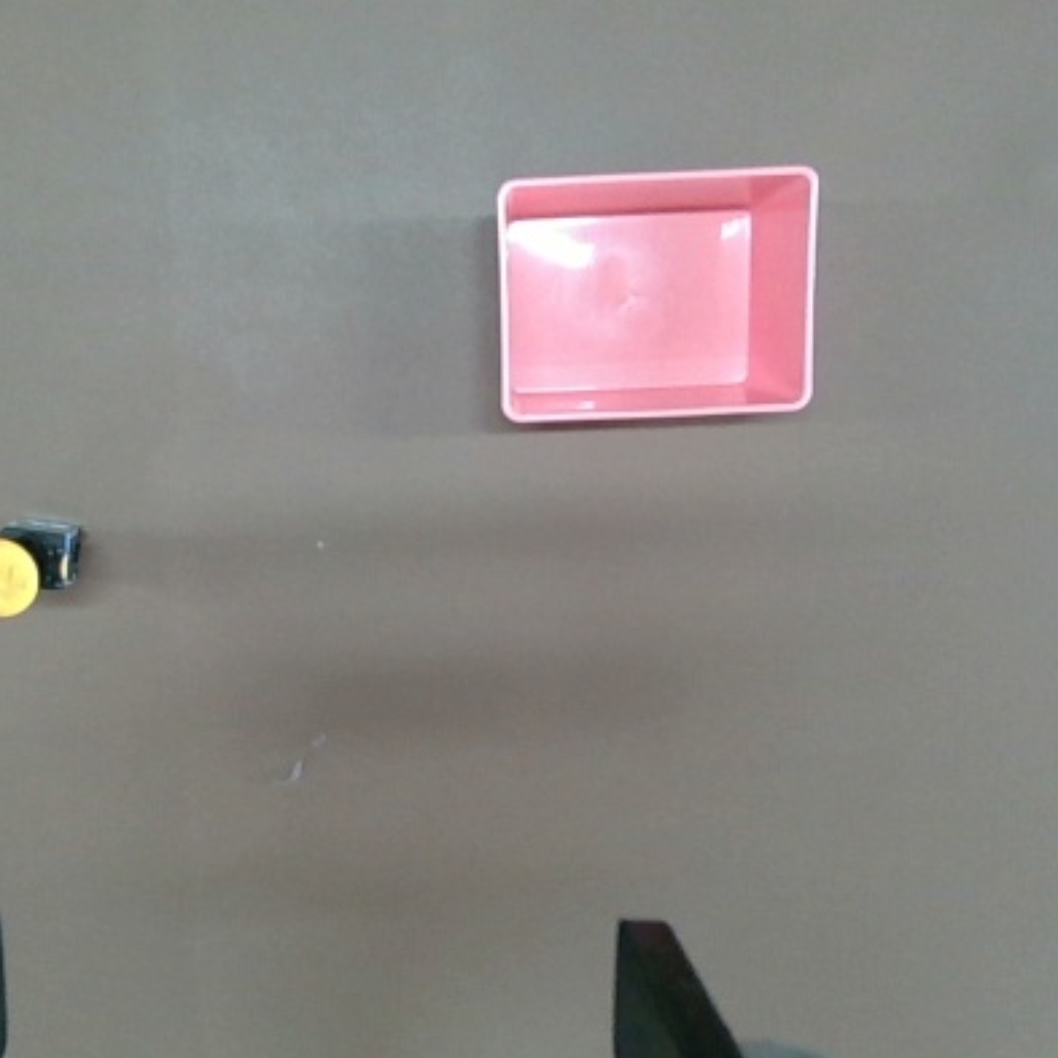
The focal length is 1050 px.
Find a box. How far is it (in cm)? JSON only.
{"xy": [650, 294], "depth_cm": 54.5}
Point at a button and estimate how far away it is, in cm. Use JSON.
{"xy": [4, 569], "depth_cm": 50.5}
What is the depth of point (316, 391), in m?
0.561
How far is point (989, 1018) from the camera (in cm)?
62.6
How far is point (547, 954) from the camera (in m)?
0.624
